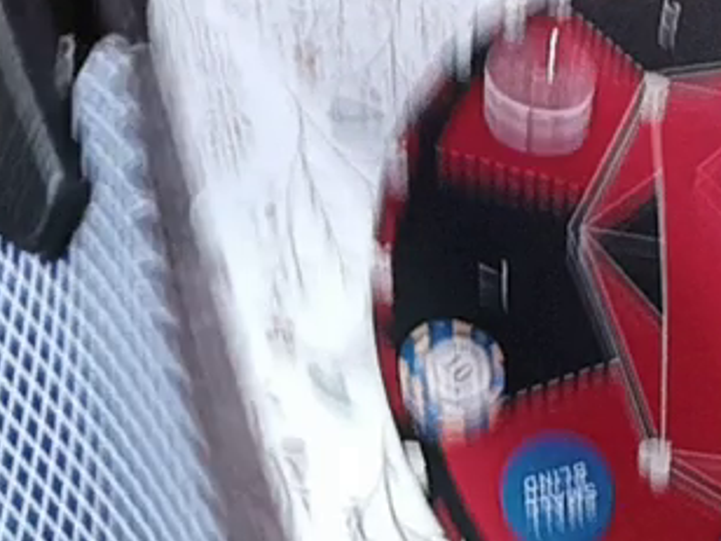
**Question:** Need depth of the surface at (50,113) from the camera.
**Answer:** That's 11.0 cm.

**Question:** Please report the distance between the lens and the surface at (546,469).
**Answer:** Close to 33.7 cm.

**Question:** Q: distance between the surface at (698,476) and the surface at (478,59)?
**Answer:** Estimated: 26.5 cm.

